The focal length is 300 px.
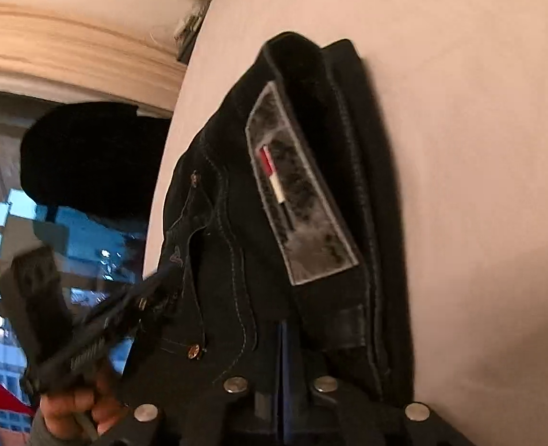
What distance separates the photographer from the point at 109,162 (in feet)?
3.637

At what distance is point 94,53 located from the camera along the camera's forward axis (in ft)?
4.615

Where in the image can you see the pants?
[236,225]

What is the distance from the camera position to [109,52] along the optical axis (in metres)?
1.472

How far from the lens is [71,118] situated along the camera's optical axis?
1.089 meters

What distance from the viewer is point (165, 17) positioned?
1676 millimetres

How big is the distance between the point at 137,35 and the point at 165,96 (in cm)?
62.1

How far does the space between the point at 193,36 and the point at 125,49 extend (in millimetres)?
462

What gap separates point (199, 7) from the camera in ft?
5.018

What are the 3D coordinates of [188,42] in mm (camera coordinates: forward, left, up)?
(1599, 546, 1168)

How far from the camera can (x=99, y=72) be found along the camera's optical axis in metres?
1.409

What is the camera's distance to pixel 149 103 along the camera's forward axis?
1603mm

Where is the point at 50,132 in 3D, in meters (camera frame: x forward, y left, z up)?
(1.015, 1.001, 0.436)
